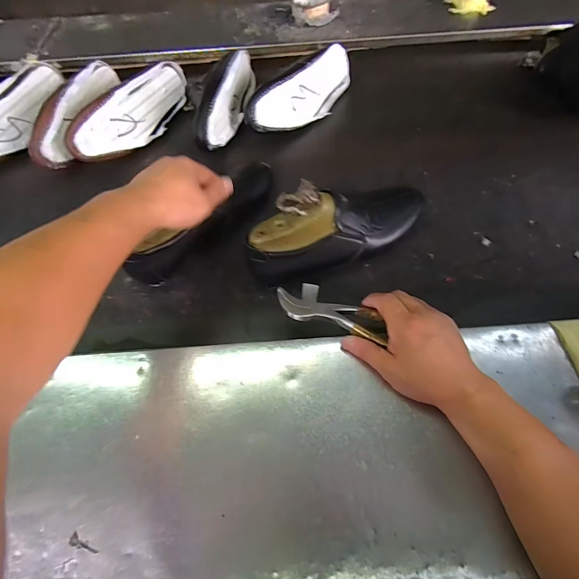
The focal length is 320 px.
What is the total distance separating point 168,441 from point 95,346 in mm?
175

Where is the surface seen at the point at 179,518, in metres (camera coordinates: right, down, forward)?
(-0.102, 0.212, 0.298)

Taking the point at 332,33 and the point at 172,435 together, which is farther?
the point at 332,33

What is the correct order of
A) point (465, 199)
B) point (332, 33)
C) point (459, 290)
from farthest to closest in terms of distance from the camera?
point (332, 33) → point (465, 199) → point (459, 290)

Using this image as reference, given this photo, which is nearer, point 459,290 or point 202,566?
point 202,566

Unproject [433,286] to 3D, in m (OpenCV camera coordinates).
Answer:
(0.201, -0.004, 0.447)

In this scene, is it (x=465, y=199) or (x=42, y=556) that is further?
(x=465, y=199)

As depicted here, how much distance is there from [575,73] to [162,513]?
3.033ft

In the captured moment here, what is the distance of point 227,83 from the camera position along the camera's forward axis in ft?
1.865

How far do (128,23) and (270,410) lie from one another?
102.6 cm

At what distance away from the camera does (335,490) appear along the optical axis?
30.6 centimetres

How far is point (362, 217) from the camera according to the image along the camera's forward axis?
0.430 meters

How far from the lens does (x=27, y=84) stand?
62.1 cm

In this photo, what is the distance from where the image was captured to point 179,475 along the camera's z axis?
0.314 meters

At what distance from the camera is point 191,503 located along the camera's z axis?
11.95 inches

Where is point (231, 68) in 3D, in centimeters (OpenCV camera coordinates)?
(-10.5, -40.2, 58.6)

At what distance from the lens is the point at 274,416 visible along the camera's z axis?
0.333 metres

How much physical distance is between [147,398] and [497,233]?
52.0 cm

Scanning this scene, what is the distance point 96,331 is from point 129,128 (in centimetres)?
37.7

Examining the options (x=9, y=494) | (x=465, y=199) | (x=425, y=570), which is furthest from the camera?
(x=465, y=199)

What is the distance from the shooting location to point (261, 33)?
743mm

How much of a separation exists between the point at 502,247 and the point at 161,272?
496 mm

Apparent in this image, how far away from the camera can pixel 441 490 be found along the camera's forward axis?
0.300 m
